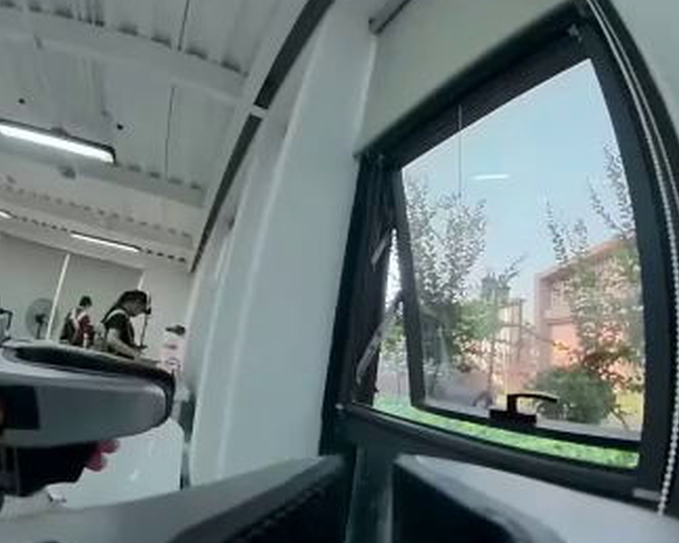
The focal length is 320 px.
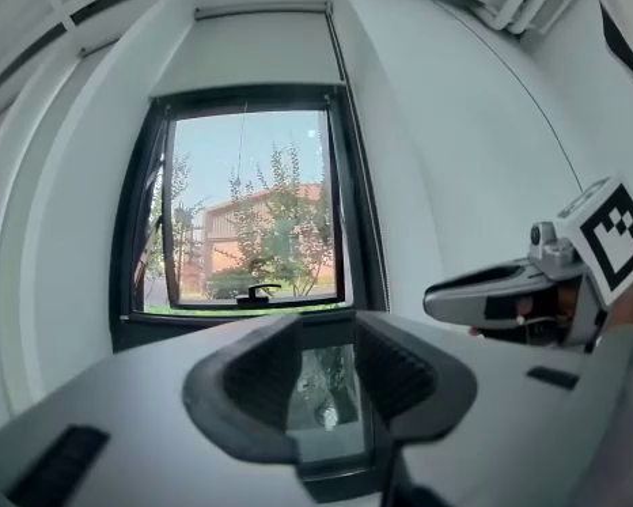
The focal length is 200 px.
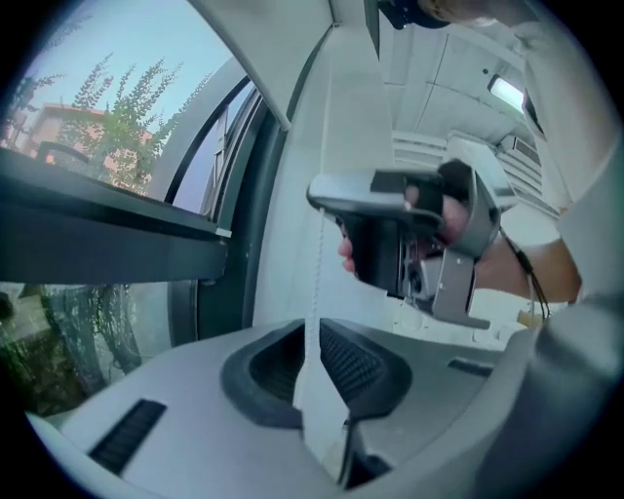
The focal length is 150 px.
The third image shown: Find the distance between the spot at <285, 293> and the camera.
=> That's 25.8 cm.
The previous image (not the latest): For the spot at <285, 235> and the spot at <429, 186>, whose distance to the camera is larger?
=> The spot at <285, 235> is deeper.
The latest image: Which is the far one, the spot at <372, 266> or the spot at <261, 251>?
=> The spot at <261, 251> is further.
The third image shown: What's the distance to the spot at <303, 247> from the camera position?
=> Its depth is about 26.0 cm.
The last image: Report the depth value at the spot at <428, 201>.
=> Its depth is about 8.4 cm.
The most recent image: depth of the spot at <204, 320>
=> It's roughly 25.0 cm from the lens.
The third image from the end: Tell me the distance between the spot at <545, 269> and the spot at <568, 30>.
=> 48.0 cm
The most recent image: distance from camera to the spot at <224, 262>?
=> It's roughly 24.7 cm from the lens.
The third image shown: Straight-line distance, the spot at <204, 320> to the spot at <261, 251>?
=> Roughly 19.7 cm.
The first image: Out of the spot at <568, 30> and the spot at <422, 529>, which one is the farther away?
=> That's the spot at <568, 30>.
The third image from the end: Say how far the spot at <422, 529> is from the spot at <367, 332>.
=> That's roughly 79.7 cm.
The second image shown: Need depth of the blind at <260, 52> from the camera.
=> About 55.4 cm from the camera.
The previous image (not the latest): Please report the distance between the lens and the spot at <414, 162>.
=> I'd estimate 37.8 cm.
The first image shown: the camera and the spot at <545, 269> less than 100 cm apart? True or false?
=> True.
